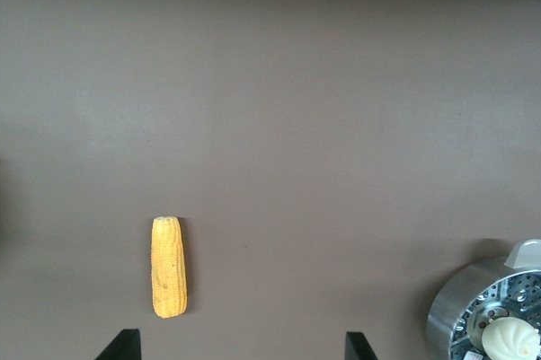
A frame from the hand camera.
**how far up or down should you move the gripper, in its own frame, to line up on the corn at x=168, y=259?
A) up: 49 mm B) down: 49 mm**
B

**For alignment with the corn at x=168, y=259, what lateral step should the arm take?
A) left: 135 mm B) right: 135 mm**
A

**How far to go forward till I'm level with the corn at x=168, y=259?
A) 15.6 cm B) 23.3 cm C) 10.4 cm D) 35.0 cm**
D

